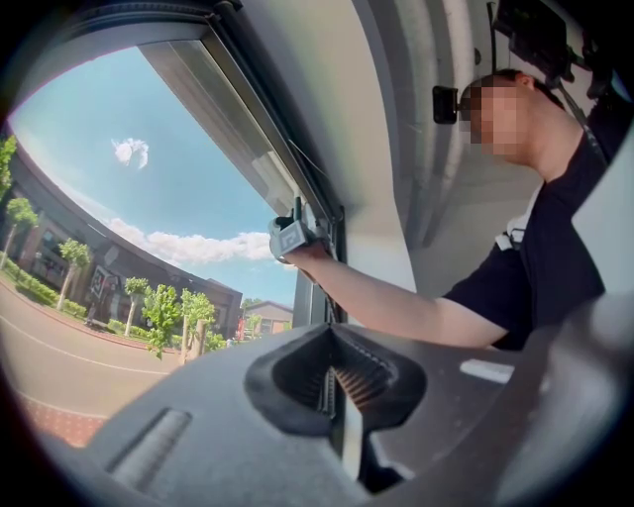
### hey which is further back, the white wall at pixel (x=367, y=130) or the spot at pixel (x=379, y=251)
the spot at pixel (x=379, y=251)

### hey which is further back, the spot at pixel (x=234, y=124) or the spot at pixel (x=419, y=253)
the spot at pixel (x=419, y=253)

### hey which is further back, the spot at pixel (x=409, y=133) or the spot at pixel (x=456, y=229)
the spot at pixel (x=456, y=229)

